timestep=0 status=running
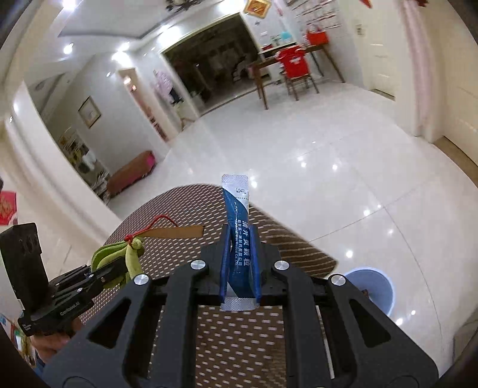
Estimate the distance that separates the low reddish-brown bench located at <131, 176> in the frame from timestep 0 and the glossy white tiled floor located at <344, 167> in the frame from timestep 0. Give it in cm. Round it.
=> Approximately 340 cm.
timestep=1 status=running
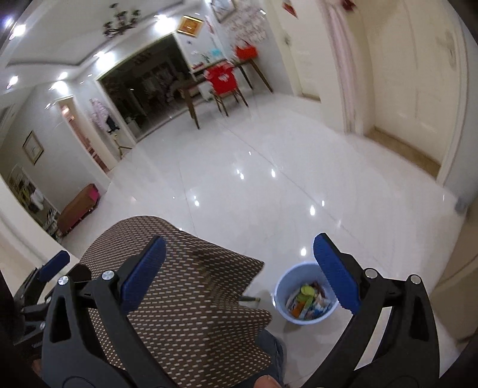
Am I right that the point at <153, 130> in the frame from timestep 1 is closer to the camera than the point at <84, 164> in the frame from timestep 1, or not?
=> Nope.
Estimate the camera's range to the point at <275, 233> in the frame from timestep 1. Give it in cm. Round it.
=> Approximately 110 cm.
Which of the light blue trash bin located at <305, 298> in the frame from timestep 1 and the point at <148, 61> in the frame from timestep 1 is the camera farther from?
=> The point at <148, 61> in the frame from timestep 1.
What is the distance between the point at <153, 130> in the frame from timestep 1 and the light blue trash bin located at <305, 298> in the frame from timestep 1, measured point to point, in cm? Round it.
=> Approximately 490 cm.
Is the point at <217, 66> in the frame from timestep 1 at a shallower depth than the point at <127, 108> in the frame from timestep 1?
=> Yep.
